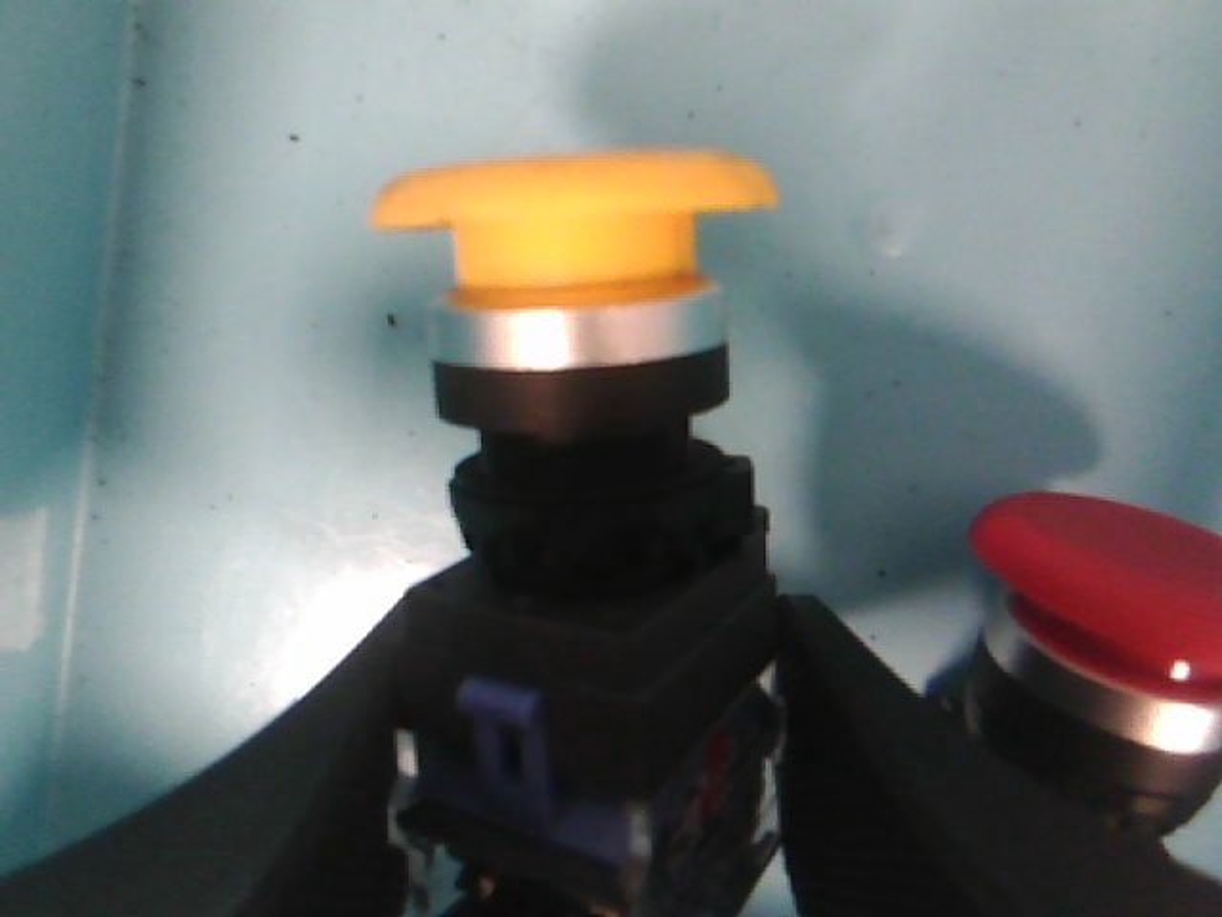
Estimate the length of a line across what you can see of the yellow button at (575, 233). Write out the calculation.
Physical size: about 1.4 cm
Endpoints: (571, 156), (580, 303)
Size in the image = sqrt((580 - 571)^2 + (303 - 156)^2) = 147 px
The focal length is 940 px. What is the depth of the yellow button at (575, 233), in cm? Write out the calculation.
Distance = focal length * physical size / size in the image = 940 * 1.4 / 147 = 9.0 cm
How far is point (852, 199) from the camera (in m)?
0.136
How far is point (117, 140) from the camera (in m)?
0.139
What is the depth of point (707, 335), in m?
0.100
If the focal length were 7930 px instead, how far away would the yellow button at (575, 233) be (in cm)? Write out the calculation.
Distance = focal length * physical size / size in the image = 7930 * 1.4 / 147 = 75.5 cm
